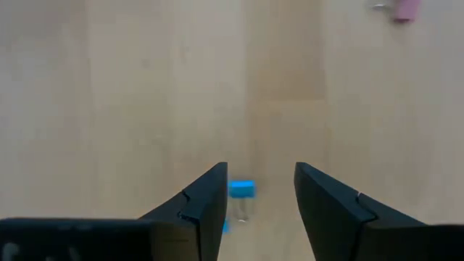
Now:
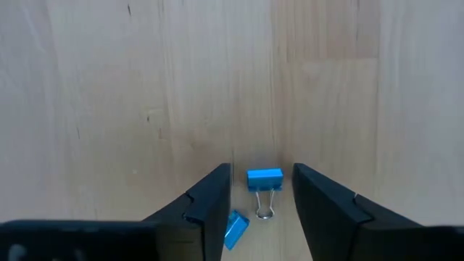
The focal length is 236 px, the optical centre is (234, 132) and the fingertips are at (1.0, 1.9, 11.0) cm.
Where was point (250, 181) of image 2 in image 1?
[231, 189]
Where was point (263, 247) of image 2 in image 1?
[242, 247]
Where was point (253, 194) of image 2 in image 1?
[233, 201]
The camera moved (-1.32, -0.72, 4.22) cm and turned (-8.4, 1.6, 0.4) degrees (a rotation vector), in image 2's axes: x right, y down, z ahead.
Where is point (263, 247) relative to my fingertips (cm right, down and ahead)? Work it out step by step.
Match in image 1: (242, 247)
Lens distortion: small
Without the rotation = (242, 247) rotated by (8.4, -1.6, -0.4) degrees = (236, 207)
Parallax in y = 207 - 247 = -40 px
Pixels from centre = 207 - 132 = 75 px
Depth = (focal length * move down - pixels from centre * move ahead) / parallax = (236 * (-0.72) - 75 * 4.22) / (-40) = (-169.92 - 316.5) / (-40) = -486.42 / (-40) = 12.2 cm
Right of the camera = (x - centre x) * depth / focal length = (263 - 234) * 12.2 / 236 = 1.5 cm
Down from the camera = (y - centre y) * depth / focal length = (247 - 132) * 12.2 / 236 = 5.9 cm
Offset = (right, down, depth) - fingertips = (1.5, 5.9, 12.2) - (1.0, 1.9, 11.0) = (0.5, 4.0, 1.2) cm
Would the fingertips close on that exact spot? no
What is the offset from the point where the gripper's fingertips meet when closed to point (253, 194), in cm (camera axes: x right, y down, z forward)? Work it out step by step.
Match in image 1: (233, 201)
Lens distortion: small
Without the rotation = (233, 201) rotated by (8.4, -1.6, -0.4) degrees = (227, 165)
Parallax in y = 165 - 194 = -29 px
Pixels from centre = 165 - 132 = 33 px
Depth = (focal length * move down - pixels from centre * move ahead) / parallax = (236 * (-0.72) - 33 * 4.22) / (-29) = (-169.92 - 139.26) / (-29) = -309.18 / (-29) = 10.7 cm
Right of the camera = (x - centre x) * depth / focal length = (253 - 234) * 10.7 / 236 = 0.9 cm
Down from the camera = (y - centre y) * depth / focal length = (194 - 132) * 10.7 / 236 = 2.8 cm
Offset = (right, down, depth) - fingertips = (0.9, 2.8, 10.7) - (1.0, 1.9, 11.0) = (-0.1, 0.9, -0.3) cm
Would the fingertips close on that exact spot? yes
